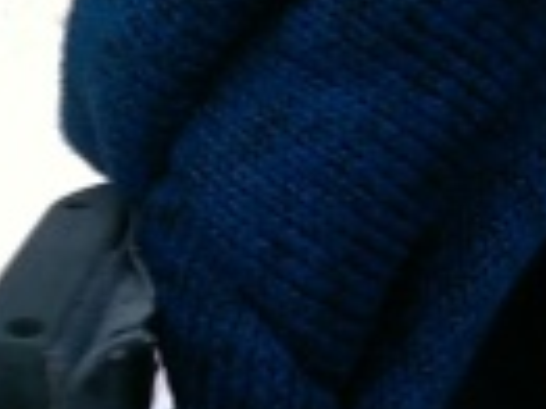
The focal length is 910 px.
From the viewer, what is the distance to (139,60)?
0.306 feet

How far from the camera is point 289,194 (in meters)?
0.089

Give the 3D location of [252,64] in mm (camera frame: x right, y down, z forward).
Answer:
(-2, -14, 91)

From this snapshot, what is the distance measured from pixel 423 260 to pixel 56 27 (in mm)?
224

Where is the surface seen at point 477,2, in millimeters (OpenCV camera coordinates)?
(19, -19, 85)

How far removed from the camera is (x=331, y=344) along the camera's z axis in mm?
94

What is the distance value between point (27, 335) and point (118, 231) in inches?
0.81

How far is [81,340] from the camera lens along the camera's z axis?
0.246 ft

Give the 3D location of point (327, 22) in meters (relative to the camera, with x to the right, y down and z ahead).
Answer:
(0.005, -0.017, 0.087)

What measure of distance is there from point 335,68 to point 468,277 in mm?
28

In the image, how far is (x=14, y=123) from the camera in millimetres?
269

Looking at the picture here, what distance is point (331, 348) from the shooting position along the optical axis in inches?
3.73

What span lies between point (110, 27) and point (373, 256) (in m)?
0.036

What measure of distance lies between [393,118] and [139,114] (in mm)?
27

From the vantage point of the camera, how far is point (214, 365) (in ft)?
0.282

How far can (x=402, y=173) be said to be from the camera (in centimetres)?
8.7

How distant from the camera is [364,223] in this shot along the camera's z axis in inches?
3.47
